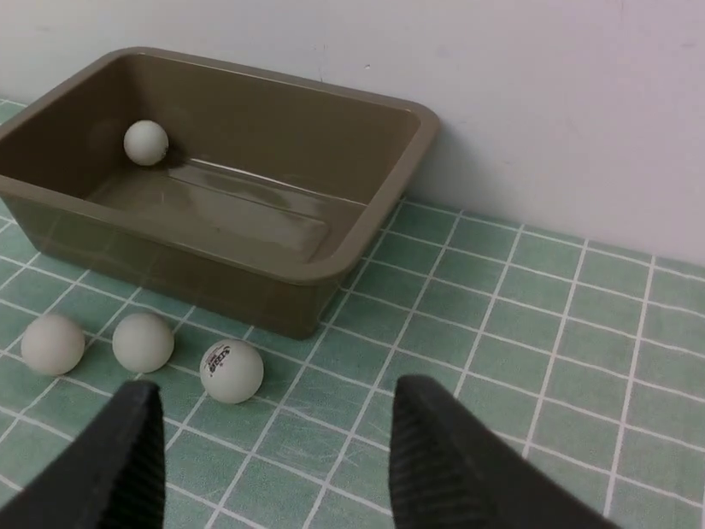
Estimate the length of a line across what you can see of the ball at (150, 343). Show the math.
Physical span ≈ 4.0 cm
Edge pixels: (112, 343), (173, 343)
Span in pixels = 173 − 112 = 61 px
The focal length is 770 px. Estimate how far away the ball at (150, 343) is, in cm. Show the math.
Distance = focal length × physical span / span in pixels = 770 × 4.0 / 61 = 50.5 cm
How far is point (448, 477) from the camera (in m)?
0.090
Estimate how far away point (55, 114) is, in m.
0.617
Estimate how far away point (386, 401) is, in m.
0.498
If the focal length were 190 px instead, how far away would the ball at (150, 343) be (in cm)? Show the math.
Distance = focal length × physical span / span in pixels = 190 × 4.0 / 61 = 12.5 cm
